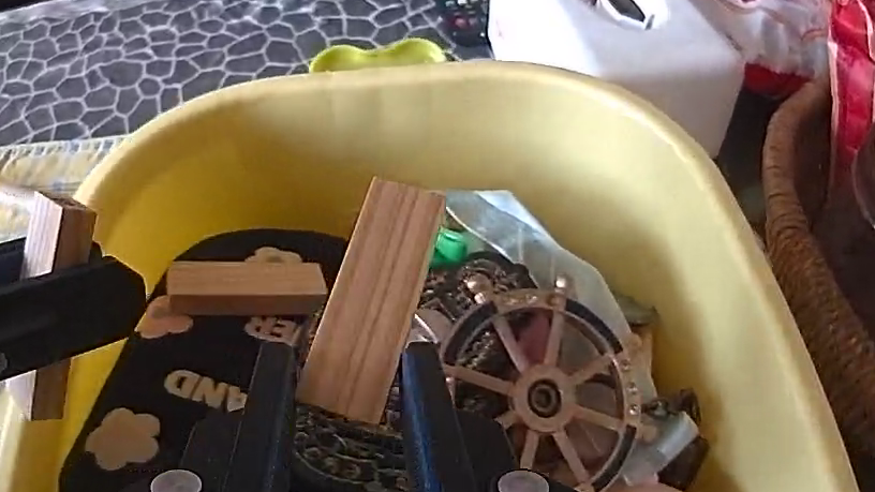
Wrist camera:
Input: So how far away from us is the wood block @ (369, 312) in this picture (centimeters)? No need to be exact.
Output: Around 13 cm.
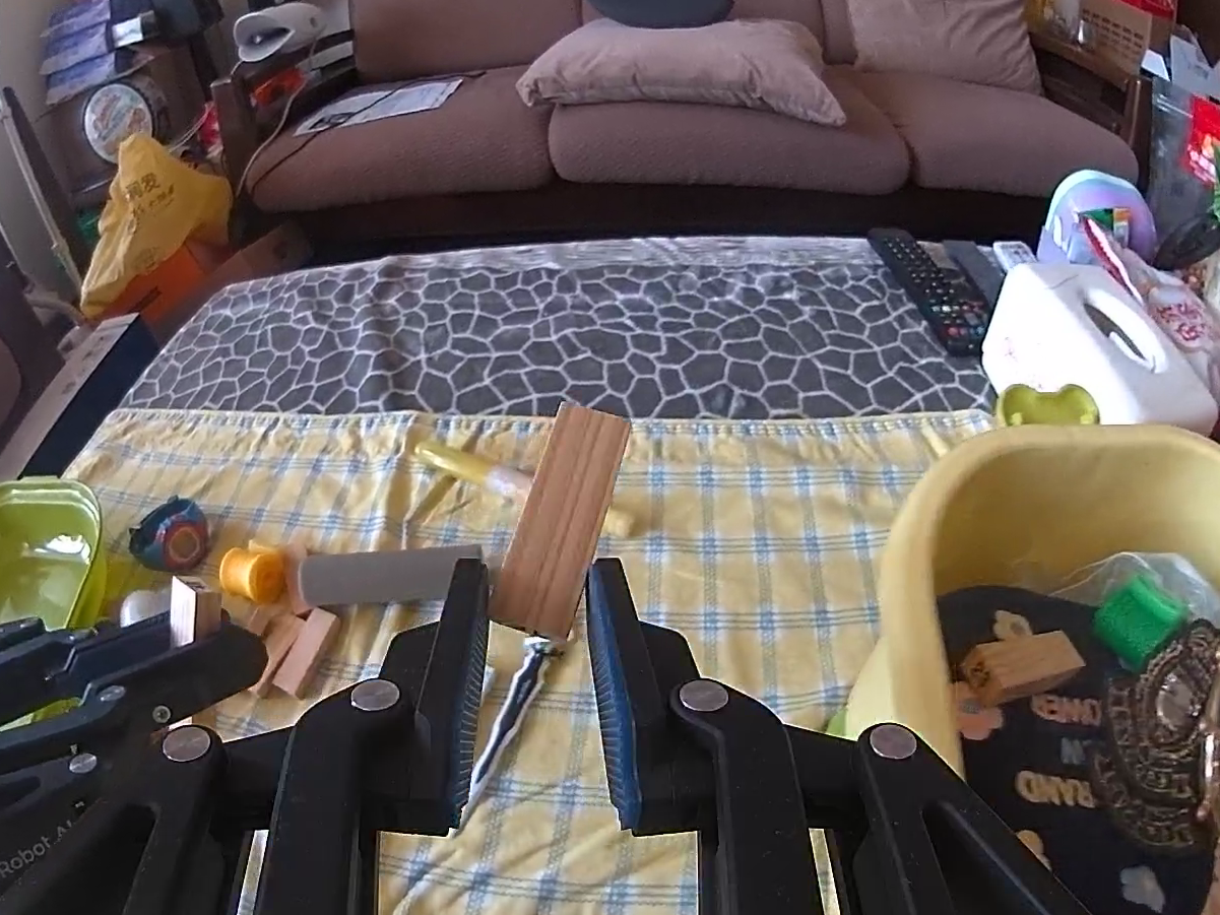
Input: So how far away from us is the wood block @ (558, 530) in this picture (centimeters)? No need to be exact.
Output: Around 13 cm.
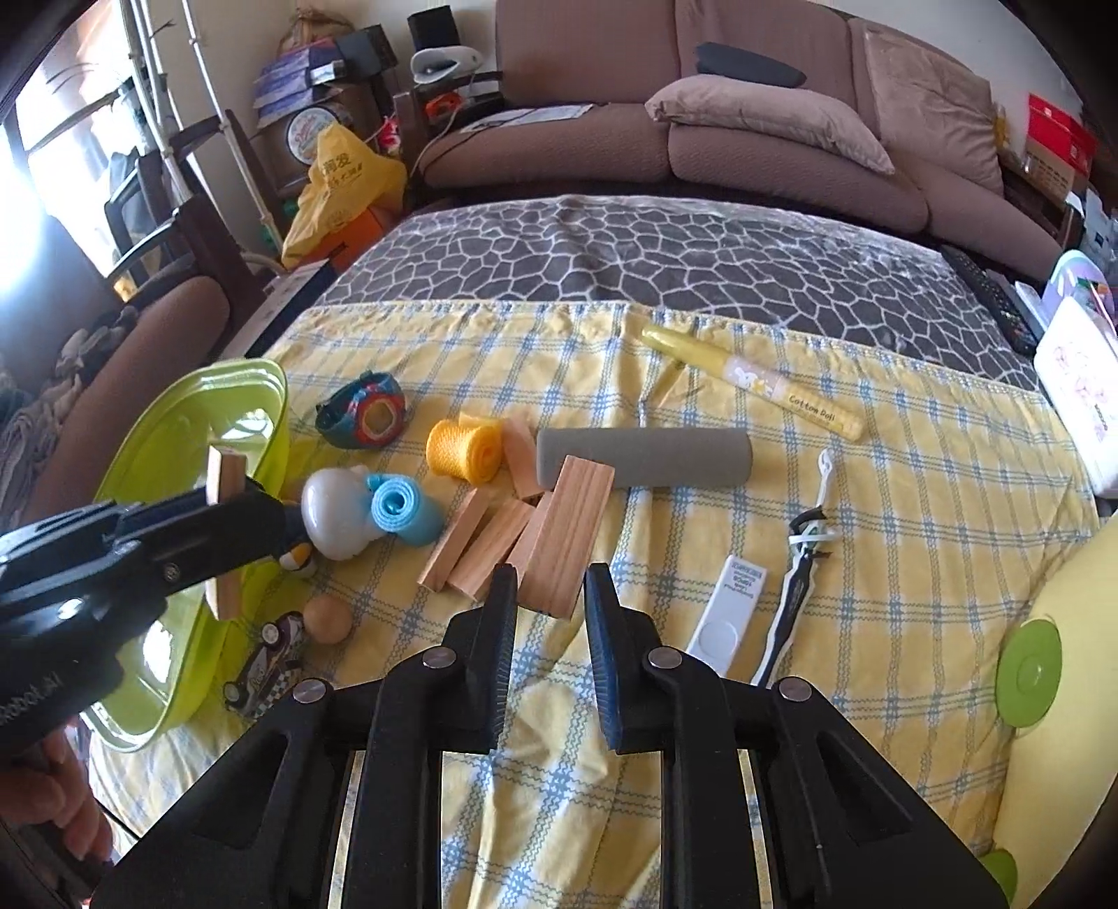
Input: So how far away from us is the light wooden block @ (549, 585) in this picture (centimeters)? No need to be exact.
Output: Around 12 cm.
